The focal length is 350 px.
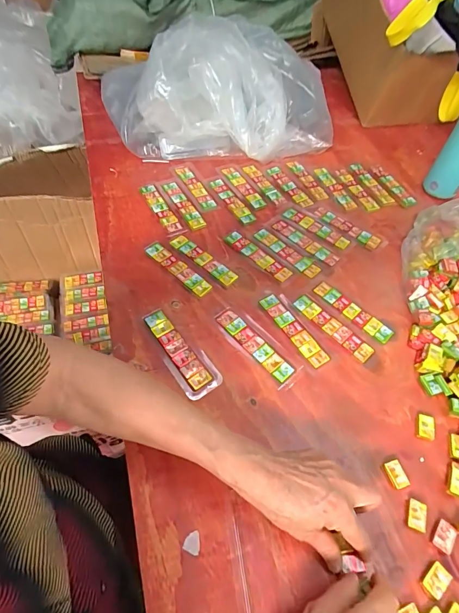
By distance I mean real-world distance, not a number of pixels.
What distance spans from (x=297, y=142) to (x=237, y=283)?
1.198 ft

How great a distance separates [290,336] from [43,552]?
0.33 m

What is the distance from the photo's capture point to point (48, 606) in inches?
10.12

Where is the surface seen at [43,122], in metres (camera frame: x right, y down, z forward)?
(-0.680, -0.674, 1.298)

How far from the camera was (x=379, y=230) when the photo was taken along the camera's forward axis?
60.4 centimetres

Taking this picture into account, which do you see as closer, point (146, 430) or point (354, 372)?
point (146, 430)

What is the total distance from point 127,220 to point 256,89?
33.2 centimetres

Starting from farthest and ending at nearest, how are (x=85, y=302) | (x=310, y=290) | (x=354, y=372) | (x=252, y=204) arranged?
(x=85, y=302), (x=252, y=204), (x=310, y=290), (x=354, y=372)

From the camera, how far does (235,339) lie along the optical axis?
0.45m

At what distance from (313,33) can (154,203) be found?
32.51 inches

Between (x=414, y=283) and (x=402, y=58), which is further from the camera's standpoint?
(x=402, y=58)

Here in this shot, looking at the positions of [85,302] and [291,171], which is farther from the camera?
[85,302]

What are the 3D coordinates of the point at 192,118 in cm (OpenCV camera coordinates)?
(-6.8, -34.4, 64.9)

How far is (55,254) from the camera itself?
2.639 ft

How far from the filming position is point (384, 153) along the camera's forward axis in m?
0.76

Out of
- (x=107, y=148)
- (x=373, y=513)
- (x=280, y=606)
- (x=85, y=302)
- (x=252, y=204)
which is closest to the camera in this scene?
(x=280, y=606)

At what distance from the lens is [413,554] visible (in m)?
0.34

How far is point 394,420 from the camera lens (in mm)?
412

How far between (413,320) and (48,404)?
45.9 centimetres

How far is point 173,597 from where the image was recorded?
0.999 ft

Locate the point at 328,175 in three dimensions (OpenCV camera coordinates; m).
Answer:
(0.186, -0.247, 0.668)

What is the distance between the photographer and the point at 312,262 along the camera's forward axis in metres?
0.54

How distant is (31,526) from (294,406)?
27.1 centimetres
